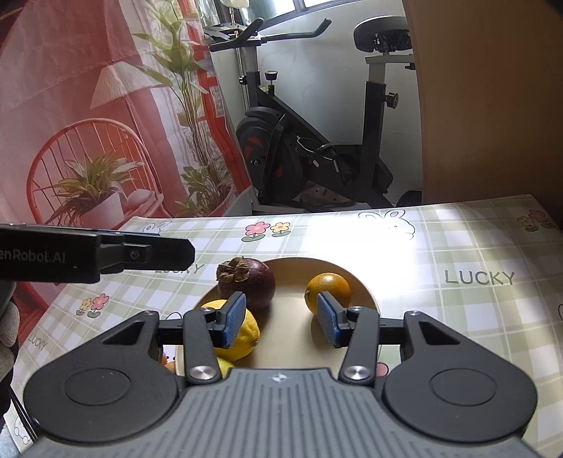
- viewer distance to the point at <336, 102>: 1.098 meters
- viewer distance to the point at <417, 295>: 0.228 meters
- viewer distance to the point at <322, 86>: 1.092 meters
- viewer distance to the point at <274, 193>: 1.289 meters
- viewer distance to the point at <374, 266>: 0.279 meters
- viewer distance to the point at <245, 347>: 0.198 meters
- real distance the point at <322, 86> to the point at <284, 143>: 0.366 meters
